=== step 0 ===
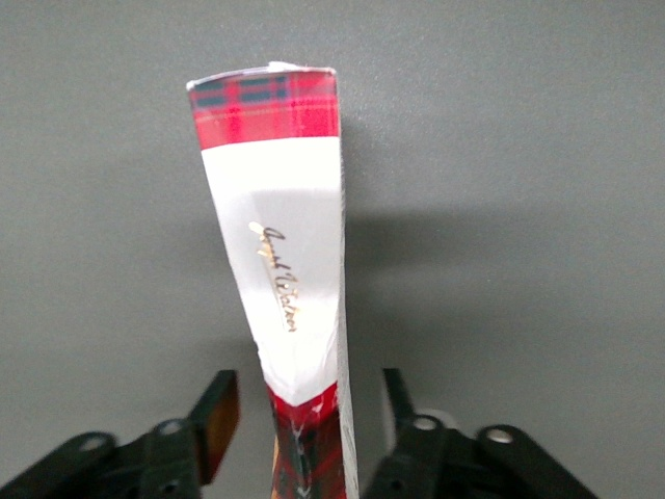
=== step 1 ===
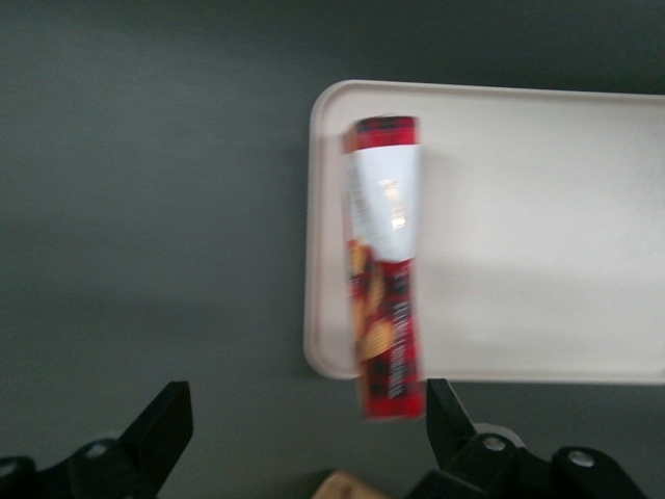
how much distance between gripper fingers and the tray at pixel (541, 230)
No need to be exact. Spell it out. twenty-nine centimetres
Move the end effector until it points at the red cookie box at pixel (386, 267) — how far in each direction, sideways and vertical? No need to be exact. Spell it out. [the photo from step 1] right five centimetres / up three centimetres
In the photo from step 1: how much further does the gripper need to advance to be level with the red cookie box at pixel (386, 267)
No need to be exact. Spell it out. ten centimetres
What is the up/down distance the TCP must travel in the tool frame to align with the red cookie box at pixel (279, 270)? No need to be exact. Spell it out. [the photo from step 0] up six centimetres
